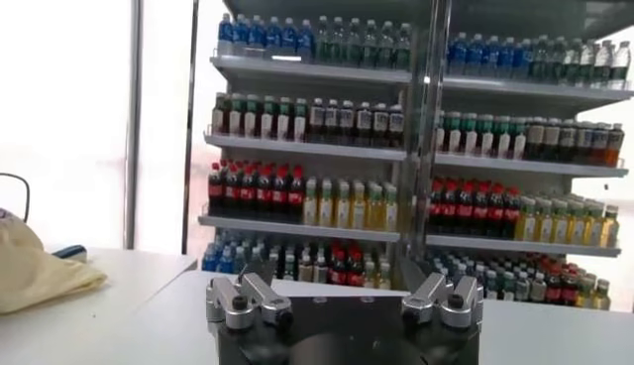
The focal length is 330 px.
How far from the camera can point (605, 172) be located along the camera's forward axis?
142.8 centimetres

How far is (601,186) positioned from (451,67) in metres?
1.055

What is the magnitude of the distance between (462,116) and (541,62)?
1.369ft

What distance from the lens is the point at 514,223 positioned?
146.2 cm

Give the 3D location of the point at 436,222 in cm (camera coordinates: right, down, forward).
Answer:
(53.5, 15.6, 146.4)

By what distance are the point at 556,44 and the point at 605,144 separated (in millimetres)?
498

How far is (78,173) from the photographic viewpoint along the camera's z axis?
2.086 m

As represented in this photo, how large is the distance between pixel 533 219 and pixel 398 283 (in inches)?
25.97

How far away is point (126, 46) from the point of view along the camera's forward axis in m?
2.036

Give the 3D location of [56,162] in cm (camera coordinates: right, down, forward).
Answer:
(-166.9, -16.4, 207.5)

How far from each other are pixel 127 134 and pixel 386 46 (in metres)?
1.669

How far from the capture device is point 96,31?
6.608 ft

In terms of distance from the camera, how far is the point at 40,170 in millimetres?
2075

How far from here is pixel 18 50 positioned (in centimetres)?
199.2

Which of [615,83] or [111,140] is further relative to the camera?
[111,140]

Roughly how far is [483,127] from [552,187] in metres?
0.689

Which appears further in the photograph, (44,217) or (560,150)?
(44,217)

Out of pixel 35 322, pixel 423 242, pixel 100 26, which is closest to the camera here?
pixel 35 322

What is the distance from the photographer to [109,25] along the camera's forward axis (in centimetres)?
201.4

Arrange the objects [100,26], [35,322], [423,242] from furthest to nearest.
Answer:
1. [100,26]
2. [423,242]
3. [35,322]

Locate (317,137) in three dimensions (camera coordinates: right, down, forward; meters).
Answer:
(0.002, -0.225, 1.468)

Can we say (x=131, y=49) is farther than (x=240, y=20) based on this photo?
Yes

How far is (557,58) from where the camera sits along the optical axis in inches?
56.91
